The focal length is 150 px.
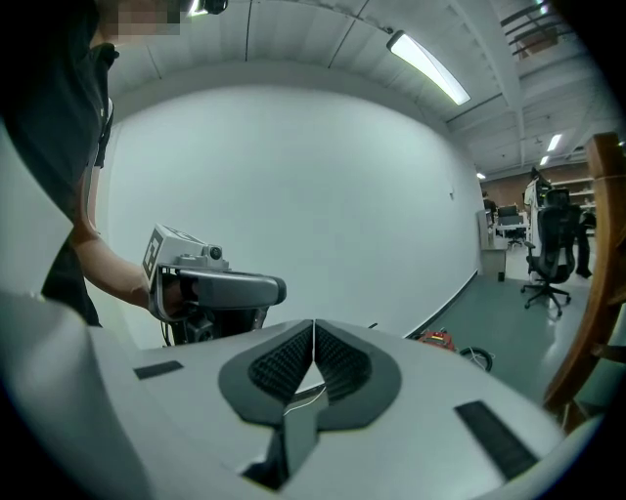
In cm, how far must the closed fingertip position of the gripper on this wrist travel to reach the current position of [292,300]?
69.5

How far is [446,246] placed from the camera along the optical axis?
122.1 centimetres

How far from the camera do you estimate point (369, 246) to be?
898 millimetres

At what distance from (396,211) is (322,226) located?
60.9 cm

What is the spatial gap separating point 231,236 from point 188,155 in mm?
535

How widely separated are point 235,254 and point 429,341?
3.689ft

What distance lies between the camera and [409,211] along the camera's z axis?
40.18 inches

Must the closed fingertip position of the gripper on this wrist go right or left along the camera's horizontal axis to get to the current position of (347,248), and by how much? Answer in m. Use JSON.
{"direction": "right", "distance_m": 0.213}

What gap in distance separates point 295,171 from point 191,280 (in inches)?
31.33

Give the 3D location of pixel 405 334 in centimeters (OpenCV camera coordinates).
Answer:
(80.4, 74.3, 104.3)

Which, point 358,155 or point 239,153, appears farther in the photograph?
point 358,155

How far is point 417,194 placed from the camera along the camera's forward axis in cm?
106.0

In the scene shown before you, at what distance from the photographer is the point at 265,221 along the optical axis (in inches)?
28.08

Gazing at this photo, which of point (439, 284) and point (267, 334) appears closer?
point (267, 334)

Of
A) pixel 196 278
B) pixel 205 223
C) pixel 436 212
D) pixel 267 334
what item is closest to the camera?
pixel 267 334

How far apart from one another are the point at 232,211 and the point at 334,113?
973mm

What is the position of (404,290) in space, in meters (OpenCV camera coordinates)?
(0.712, 0.322, 1.010)

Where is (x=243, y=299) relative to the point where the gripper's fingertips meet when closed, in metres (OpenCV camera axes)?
(-0.050, -0.012, 0.003)

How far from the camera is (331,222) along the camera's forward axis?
0.818 m

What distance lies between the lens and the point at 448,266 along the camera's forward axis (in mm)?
1243

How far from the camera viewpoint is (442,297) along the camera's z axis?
4.014 ft

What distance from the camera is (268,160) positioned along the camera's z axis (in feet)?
2.324

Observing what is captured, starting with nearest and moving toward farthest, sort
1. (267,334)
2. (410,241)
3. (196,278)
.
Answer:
(267,334)
(196,278)
(410,241)

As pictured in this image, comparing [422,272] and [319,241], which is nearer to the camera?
[319,241]

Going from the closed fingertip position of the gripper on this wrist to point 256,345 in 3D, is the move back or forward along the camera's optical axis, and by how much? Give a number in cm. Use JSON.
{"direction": "back", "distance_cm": 3.8}

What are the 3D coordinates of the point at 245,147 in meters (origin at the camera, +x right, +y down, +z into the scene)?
(-0.366, -0.556, 0.668)

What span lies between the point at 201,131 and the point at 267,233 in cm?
74.1
